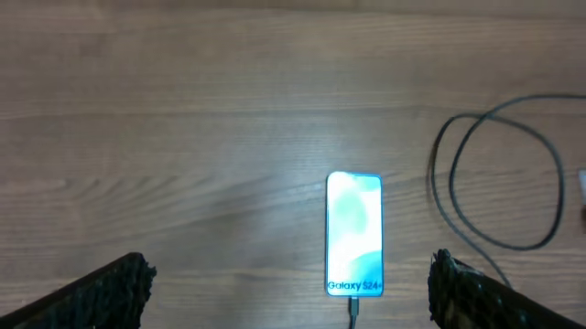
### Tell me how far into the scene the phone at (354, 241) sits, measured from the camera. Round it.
0.39 meters.

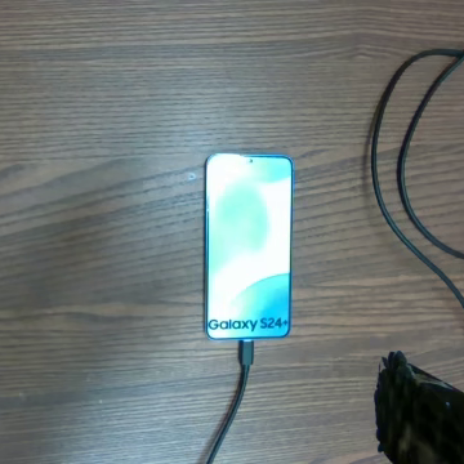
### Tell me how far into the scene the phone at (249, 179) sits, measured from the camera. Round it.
0.36 meters.

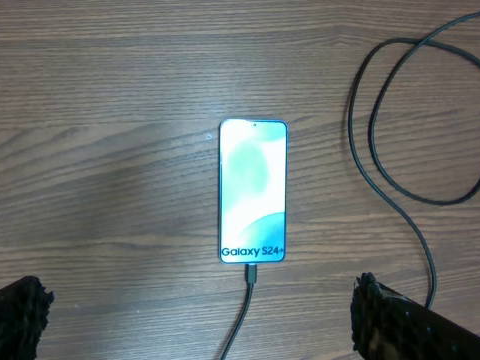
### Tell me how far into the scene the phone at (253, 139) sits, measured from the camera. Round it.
0.36 meters.

